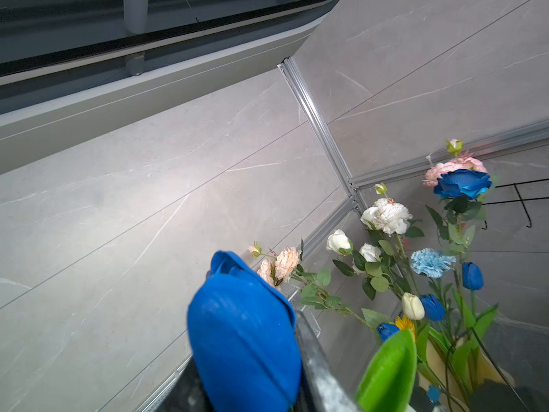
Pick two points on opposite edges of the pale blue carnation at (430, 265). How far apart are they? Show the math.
Actual size ≈ 4.8 cm
Edges: (427, 275), (435, 250)
Apparent size = √((435 − 427)² + (275 − 250)²) = 26 px
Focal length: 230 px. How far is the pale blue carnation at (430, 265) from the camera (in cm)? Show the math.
Distance from the camera = focal length × actual size / apparent size = 230 × 4.8 / 26 = 42.5 cm
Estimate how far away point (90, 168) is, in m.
0.492
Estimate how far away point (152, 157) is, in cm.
55.3
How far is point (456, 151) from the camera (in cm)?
51.4
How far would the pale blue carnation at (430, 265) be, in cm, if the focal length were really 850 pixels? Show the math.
Distance from the camera = focal length × actual size / apparent size = 850 × 4.8 / 26 = 156.9 cm
